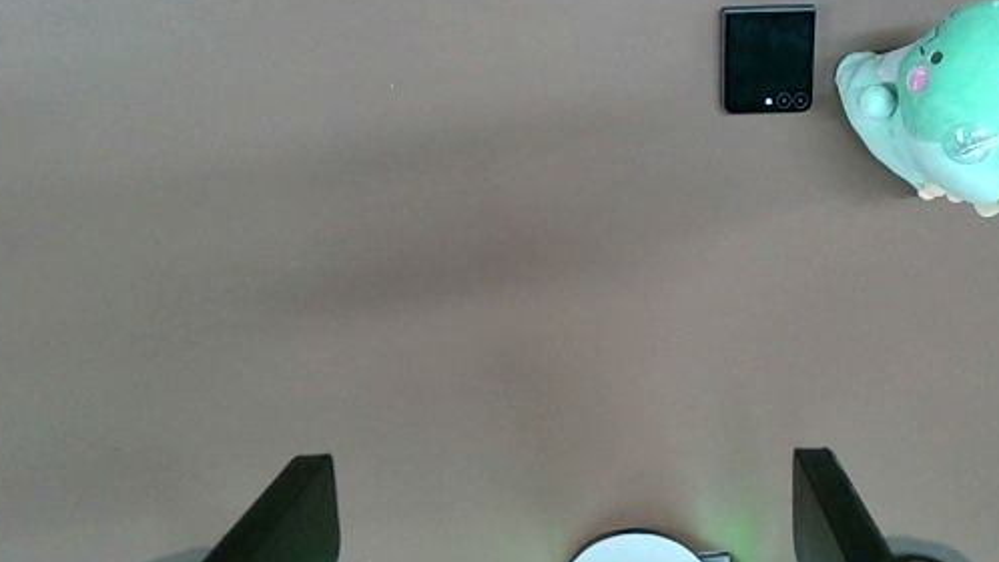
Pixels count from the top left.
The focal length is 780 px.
Q1. left/right + up/down from the tool axis to the plush toy at column 965, row 111
(Unit: inches) Digits only. Use signs: + is right and up.
A1. 9, 3

Q2. how far till the fingertips are even with the plush toy at column 965, row 111
(Unit: inches) Digits only.
A2. 12

